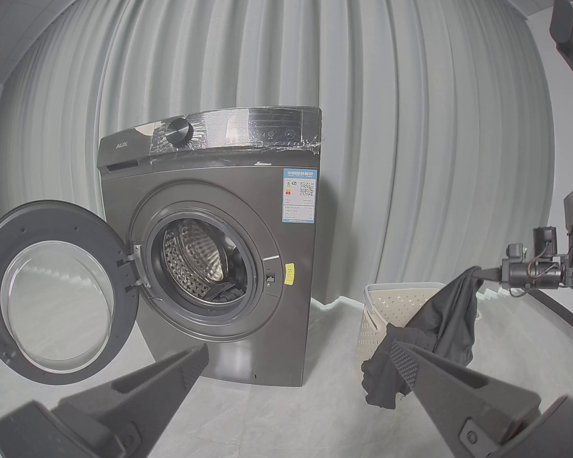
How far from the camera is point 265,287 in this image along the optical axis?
462 millimetres

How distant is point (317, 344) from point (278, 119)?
0.869m

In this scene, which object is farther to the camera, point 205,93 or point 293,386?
point 205,93

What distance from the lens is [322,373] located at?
0.621 metres

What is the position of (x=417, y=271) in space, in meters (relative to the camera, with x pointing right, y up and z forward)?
(0.796, -0.248, 1.005)

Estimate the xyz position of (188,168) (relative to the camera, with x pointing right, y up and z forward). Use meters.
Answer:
(-0.215, 0.136, 0.394)

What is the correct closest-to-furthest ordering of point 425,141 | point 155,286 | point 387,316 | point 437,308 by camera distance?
point 437,308 < point 155,286 < point 387,316 < point 425,141

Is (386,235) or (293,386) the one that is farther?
(386,235)

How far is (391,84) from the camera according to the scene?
0.755 meters

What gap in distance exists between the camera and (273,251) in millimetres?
436

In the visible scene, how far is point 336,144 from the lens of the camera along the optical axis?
868 mm

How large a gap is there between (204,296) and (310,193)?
520mm

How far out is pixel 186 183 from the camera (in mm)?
412

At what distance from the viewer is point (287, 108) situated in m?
0.359

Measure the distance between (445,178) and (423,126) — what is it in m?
0.308

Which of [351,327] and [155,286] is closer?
[155,286]

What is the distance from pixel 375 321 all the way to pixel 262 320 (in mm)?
331

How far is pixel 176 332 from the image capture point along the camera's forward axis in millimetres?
519

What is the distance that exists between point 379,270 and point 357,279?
0.486 ft

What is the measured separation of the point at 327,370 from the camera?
2.082ft

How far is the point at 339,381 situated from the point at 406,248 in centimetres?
75.9

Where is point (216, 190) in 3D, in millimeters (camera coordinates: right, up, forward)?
(-152, 86, 411)

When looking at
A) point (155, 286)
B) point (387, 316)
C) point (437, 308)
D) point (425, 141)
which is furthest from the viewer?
point (425, 141)
